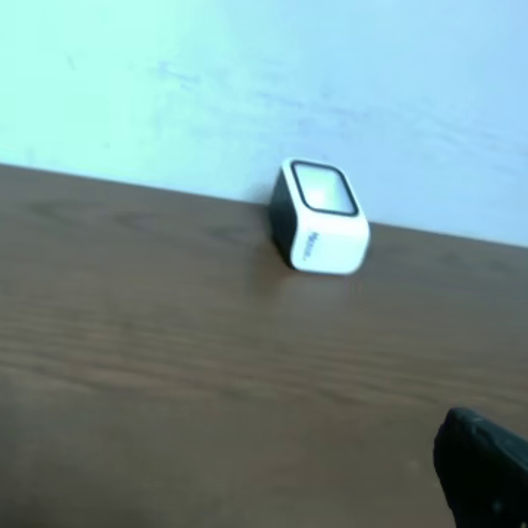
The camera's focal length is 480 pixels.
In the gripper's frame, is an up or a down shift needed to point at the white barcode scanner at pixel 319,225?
Down.

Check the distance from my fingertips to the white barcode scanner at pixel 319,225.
~17.1 in.

